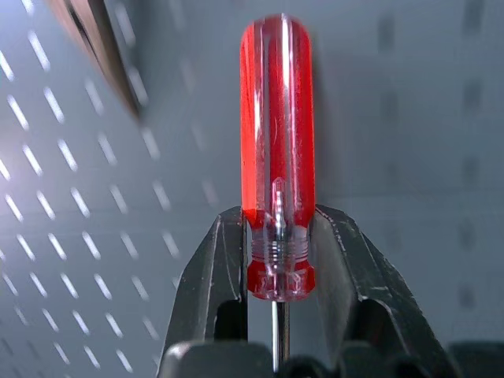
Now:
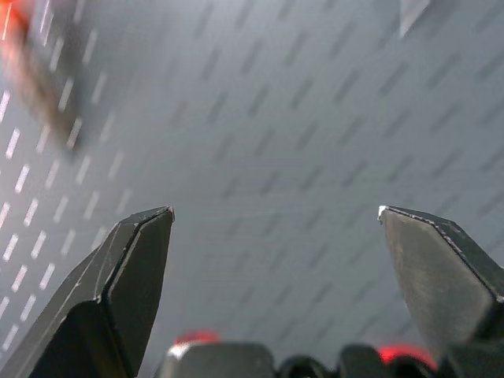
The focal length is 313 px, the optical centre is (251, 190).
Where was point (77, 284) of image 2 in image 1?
on the gripper
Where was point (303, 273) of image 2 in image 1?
out of view
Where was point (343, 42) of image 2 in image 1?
out of view
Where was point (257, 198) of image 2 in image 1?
[442, 187]
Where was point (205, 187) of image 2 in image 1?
[348, 167]
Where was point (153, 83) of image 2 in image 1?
out of view
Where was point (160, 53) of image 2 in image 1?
out of view
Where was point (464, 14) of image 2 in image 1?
out of view
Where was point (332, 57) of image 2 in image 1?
out of view
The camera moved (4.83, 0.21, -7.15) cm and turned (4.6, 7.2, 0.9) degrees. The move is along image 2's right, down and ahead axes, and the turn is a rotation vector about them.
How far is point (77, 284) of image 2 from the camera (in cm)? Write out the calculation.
Same point in image 1: it moves with the camera, so can't triangulate
Depth ~ 6.3 cm
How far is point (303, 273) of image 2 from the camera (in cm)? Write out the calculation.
Same point in image 1: out of view, so can't triangulate
Depth ~ 18.7 cm
